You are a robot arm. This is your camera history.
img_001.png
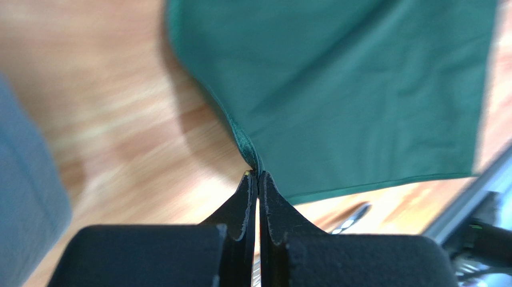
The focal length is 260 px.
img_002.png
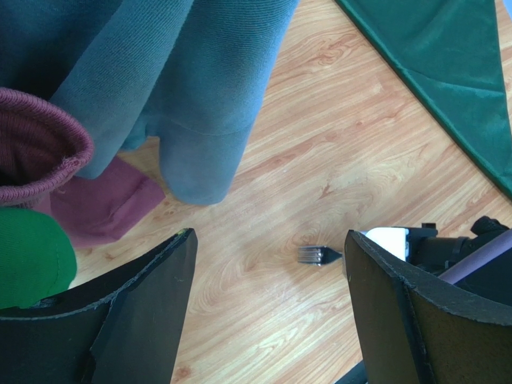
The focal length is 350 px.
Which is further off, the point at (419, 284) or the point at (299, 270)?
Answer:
The point at (299, 270)
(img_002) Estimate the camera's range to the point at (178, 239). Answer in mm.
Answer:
130 millimetres
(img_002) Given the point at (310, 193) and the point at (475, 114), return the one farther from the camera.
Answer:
The point at (475, 114)
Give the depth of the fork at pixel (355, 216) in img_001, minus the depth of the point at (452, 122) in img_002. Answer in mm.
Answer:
-237 millimetres
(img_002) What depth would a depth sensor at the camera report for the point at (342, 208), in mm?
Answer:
443 millimetres
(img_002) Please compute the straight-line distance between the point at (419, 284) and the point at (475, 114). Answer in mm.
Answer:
568 millimetres
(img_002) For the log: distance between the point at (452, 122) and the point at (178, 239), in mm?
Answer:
526 millimetres
